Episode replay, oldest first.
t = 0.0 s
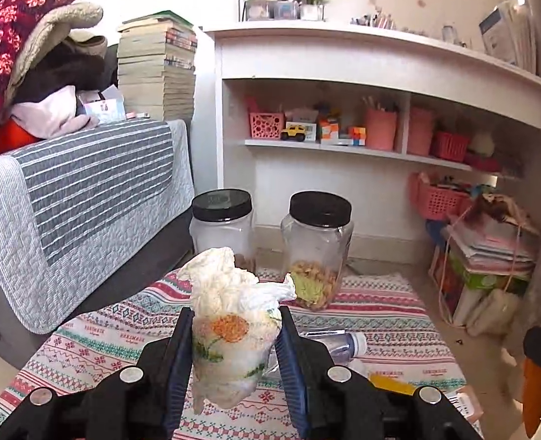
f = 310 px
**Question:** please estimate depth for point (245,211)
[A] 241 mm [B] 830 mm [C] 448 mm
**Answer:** [C]

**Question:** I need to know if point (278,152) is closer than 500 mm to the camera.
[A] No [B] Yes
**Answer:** [A]

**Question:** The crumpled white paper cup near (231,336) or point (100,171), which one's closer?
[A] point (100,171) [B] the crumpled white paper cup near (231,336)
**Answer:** [B]

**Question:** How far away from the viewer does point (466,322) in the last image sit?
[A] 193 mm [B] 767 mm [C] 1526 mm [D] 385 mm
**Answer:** [B]

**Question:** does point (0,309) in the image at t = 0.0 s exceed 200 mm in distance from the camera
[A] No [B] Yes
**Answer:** [B]

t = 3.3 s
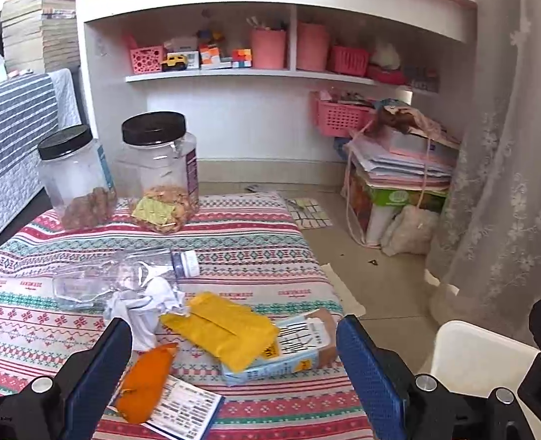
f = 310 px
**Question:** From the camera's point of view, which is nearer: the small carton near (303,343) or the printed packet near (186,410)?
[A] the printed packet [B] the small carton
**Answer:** [A]

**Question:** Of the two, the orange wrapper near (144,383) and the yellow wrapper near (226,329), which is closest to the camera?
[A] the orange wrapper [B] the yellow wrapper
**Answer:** [A]

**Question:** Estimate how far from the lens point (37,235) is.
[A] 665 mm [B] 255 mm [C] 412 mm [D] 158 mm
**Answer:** [C]

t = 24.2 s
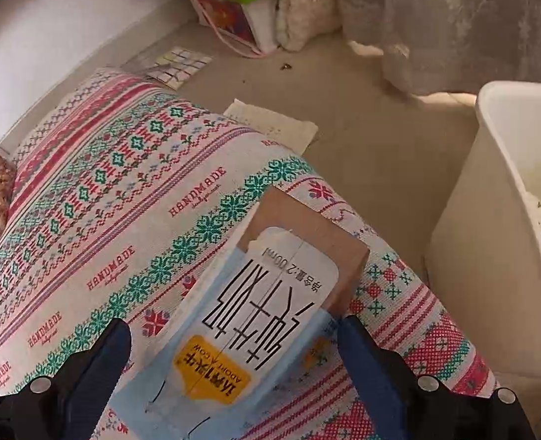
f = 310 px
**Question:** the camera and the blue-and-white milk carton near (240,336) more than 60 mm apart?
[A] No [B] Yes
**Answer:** [B]

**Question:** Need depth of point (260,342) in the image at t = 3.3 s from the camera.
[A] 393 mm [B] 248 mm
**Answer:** [B]

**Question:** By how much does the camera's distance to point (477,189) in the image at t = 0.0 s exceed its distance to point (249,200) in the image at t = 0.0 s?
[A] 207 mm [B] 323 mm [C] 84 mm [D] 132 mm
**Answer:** [B]

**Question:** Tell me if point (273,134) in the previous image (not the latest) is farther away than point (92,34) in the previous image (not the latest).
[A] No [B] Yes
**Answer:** [B]

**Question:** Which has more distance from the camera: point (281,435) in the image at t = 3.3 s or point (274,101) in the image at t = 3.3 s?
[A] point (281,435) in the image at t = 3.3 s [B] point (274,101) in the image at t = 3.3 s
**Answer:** [B]

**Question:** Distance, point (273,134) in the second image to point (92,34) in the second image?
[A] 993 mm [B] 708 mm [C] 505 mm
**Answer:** [B]

